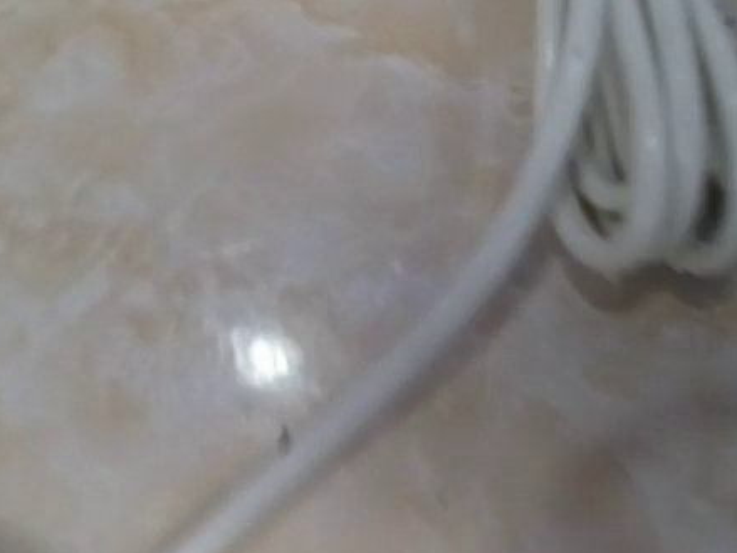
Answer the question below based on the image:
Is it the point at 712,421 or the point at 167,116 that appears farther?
the point at 167,116

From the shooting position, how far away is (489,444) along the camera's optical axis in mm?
182

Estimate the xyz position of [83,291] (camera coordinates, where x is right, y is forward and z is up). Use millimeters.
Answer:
(-66, 193, -3)

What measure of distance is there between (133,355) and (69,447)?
0.025 m

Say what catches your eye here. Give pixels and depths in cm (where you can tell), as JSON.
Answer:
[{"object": "coil", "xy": [670, 143], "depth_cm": 16.1}, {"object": "white cable", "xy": [385, 379]}]

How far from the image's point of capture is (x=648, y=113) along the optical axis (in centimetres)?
16.1

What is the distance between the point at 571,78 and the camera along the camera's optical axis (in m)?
0.165

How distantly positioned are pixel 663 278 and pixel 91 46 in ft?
0.495

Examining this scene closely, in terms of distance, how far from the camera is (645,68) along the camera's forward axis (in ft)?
0.534

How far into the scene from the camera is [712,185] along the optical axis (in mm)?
167

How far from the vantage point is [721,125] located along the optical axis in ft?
0.509

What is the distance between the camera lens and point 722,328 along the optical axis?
0.610 feet

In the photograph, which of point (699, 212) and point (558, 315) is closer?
point (699, 212)

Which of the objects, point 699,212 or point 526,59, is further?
point 526,59

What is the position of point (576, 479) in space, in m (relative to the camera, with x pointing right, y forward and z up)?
(0.045, 0.179, -0.044)

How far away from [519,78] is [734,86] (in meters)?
0.061

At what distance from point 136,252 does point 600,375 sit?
10.9cm

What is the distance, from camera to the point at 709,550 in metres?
0.174
